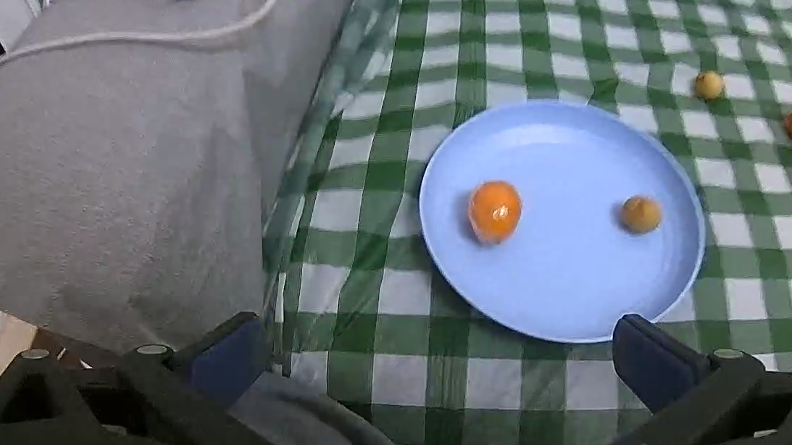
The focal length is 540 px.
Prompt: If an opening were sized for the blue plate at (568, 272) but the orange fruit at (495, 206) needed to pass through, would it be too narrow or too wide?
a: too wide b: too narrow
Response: a

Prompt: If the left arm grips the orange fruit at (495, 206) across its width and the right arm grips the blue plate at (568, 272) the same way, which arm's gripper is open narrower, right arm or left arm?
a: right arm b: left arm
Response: b

